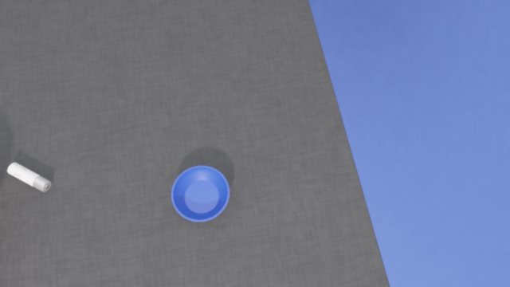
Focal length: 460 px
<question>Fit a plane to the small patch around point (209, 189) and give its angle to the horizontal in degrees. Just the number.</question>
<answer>0</answer>
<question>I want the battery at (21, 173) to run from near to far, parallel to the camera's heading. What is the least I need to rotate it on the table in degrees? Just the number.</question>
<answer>64</answer>
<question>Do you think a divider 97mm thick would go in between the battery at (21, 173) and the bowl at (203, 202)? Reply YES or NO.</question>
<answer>YES</answer>
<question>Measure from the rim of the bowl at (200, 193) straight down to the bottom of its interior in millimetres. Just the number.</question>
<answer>18</answer>
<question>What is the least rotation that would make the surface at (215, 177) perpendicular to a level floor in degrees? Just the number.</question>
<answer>39</answer>
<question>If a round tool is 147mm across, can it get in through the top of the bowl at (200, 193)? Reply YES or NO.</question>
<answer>NO</answer>
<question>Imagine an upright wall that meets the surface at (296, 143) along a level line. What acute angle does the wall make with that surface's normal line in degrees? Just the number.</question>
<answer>0</answer>
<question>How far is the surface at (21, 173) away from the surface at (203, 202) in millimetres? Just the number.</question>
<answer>276</answer>
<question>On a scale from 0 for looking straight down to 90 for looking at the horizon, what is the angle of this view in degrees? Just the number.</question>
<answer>23</answer>
